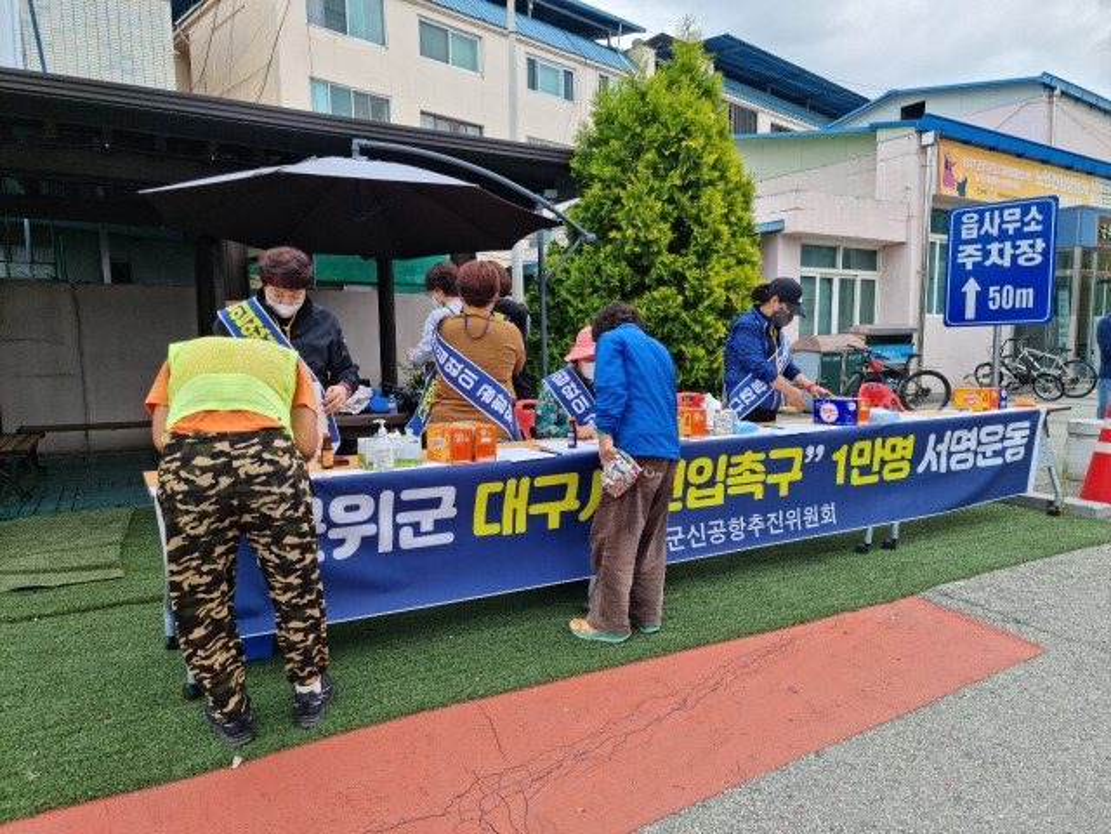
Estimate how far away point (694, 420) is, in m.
3.951
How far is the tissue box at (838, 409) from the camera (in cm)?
446.7
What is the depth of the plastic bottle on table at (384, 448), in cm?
310.0
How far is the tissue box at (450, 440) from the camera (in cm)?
329.2
